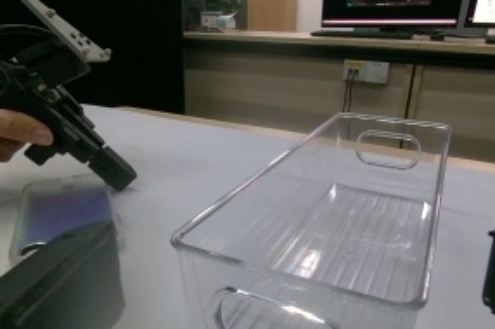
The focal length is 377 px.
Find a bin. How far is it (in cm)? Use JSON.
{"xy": [317, 260], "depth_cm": 27.1}
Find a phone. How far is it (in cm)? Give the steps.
Position in the image: (65, 212)
Opposite edges: (16, 225), (107, 187)
Span in pixels = sqrt((107 - 16)^2 + (225 - 187)^2) = 99 px
Real span: about 8.4 cm
Distance = focal length * real span / span in pixels = 377 * 8.4 / 99 = 32.0 cm
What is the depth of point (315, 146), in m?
0.30
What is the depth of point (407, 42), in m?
1.31
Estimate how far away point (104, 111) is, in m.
0.64
